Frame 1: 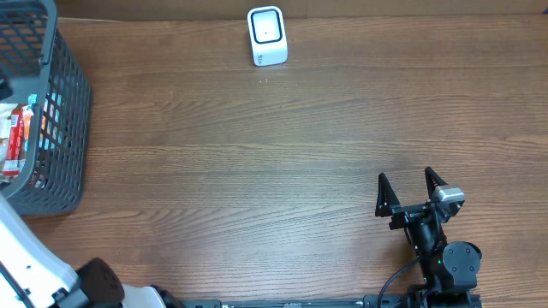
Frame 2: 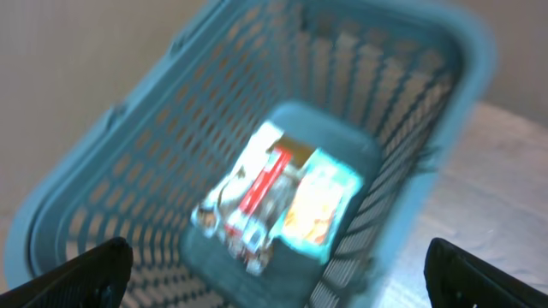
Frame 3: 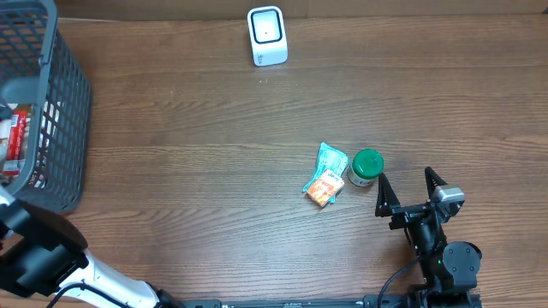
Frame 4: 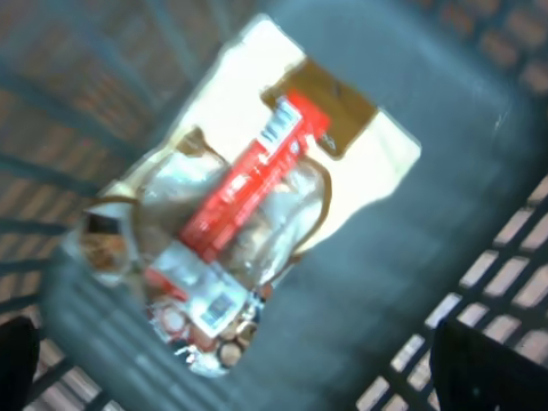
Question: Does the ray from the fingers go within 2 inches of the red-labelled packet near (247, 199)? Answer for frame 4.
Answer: yes

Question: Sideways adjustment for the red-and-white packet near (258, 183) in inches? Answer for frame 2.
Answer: 1.1 inches left

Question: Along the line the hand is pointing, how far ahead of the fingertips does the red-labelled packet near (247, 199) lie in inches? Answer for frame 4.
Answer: 5.9 inches

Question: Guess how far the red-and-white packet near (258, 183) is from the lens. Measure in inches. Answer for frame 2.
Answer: 18.0 inches

